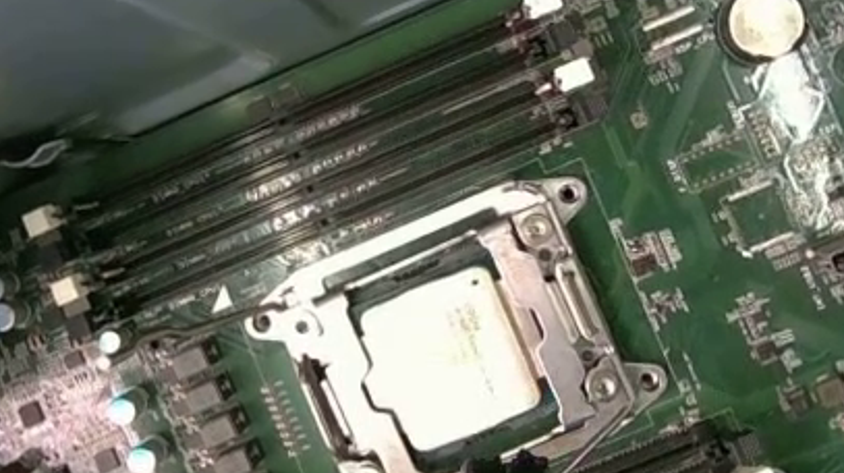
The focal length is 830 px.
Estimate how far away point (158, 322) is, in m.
0.236
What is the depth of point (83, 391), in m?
0.237
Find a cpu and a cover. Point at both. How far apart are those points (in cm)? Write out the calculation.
Cpu: at (448, 353), depth ≈ 22.1 cm
Cover: at (594, 332), depth ≈ 22.0 cm
Gap across the image ≈ 3.9 cm
Depth gap = 22.1 − 22.0 = 0.1 cm
Total distance = √(gap across the image² + depth gap²) = √(3.9² + 0.1²) = 3.9 cm
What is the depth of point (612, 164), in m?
0.227
